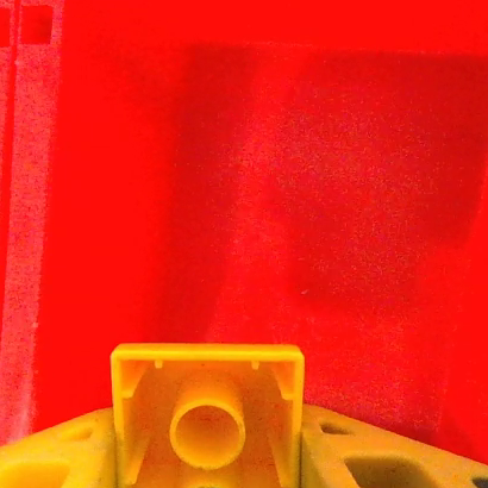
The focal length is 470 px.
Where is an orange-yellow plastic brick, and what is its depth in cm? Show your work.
Pixel: (208, 415)
Edges: (118, 442), (299, 442)
Apparent size = 299 - 118 = 181 px
Real size: about 2.9 cm
Depth = focal length * real size / apparent size = 470 * 2.9 / 181 = 7.5 cm
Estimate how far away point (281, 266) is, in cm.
15.7
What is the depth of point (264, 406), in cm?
8.0
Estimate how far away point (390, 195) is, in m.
0.15
